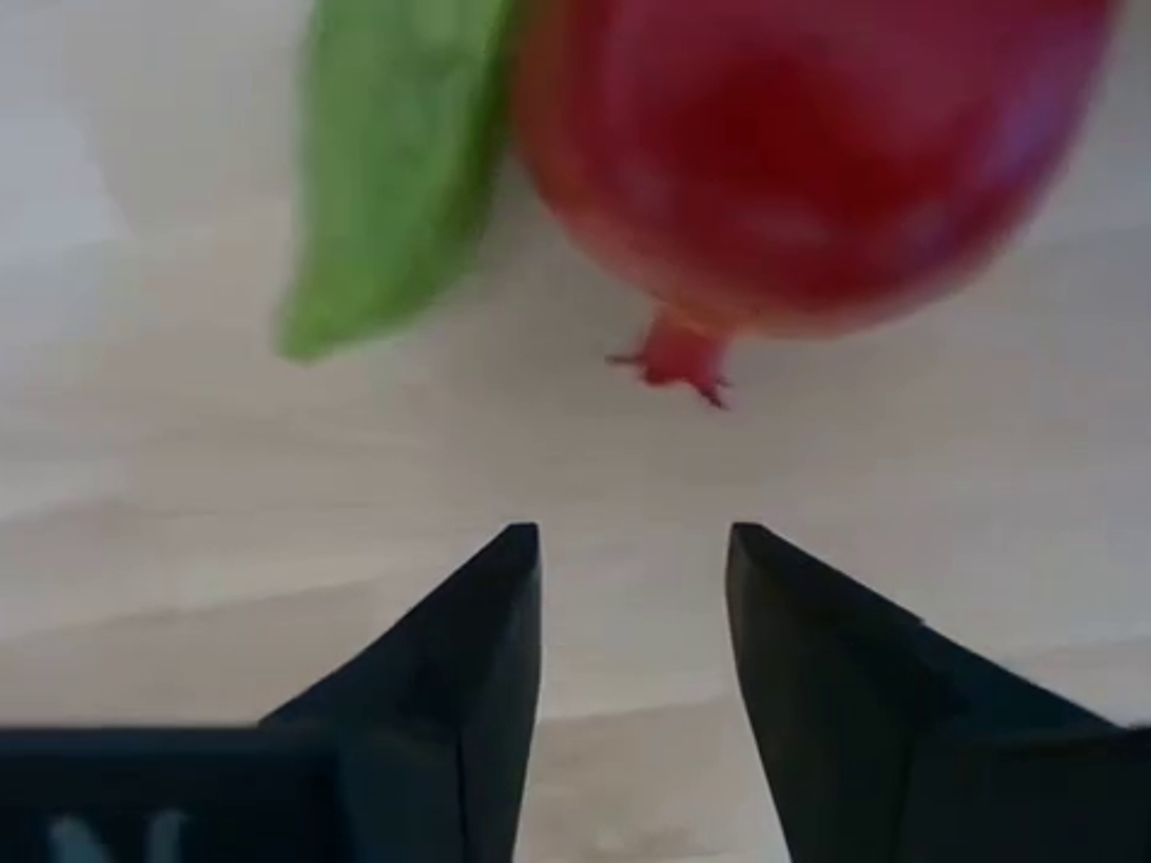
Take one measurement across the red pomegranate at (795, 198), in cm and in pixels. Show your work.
True span ~ 6.5 cm
Edges: (545, 198), (1036, 198)
Span in the image = 1036 - 545 = 491 px
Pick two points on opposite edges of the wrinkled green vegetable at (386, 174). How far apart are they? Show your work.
True span ~ 3.4 cm
Edges: (302, 167), (493, 183)
Span in the image = sqrt((493 - 302)**2 + (183 - 167)**2) = 192 px
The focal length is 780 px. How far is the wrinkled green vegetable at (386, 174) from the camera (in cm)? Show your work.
Distance from the camera = focal length * true span / span in the image = 780 * 3.4 / 192 = 13.8 cm
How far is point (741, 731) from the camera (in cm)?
19.3
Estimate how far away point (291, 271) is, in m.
0.173
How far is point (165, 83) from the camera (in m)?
0.164
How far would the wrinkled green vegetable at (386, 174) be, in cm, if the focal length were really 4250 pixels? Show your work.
Distance from the camera = focal length * true span / span in the image = 4250 * 3.4 / 192 = 75.3 cm
